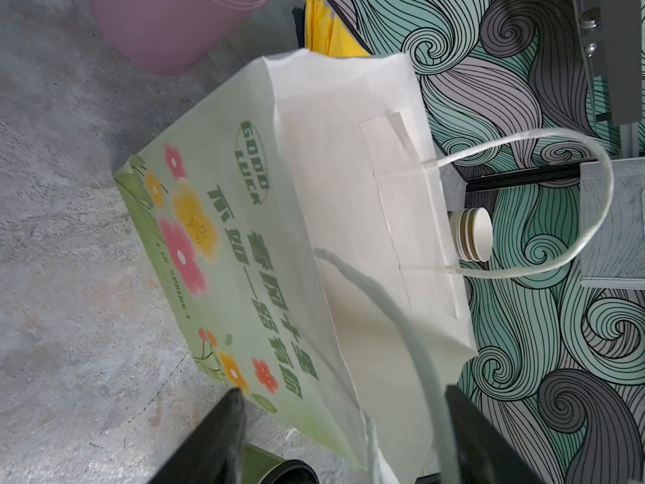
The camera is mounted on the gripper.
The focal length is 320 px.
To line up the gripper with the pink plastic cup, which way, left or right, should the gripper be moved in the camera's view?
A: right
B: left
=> B
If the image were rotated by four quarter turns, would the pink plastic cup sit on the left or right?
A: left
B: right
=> A
